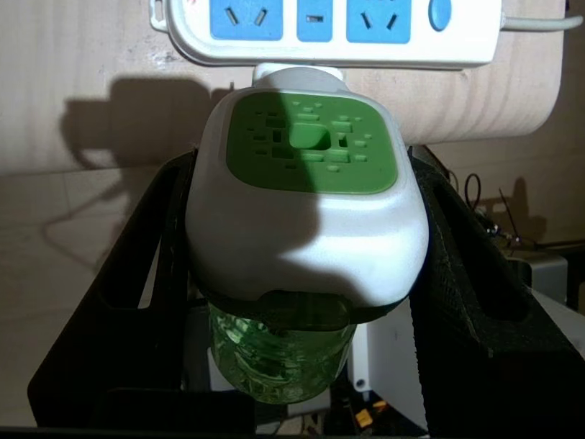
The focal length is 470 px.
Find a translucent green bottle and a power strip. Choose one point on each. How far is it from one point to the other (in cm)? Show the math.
Translucent green bottle: pixel (280, 365), depth ≈ 11.8 cm
Power strip: pixel (261, 4), depth ≈ 22.1 cm
Difference in the image plane ≈ 13.1 cm
Depth difference = 22.1 − 11.8 = 10.3 cm
Straight-line distance = √(difference in the image plane² + depth difference²) = √(13.1² + 10.3²) = 16.7 cm
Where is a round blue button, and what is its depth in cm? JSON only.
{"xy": [440, 2], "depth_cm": 23.6}
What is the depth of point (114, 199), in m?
0.99
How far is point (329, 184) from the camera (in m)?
0.09
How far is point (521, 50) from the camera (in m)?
0.28
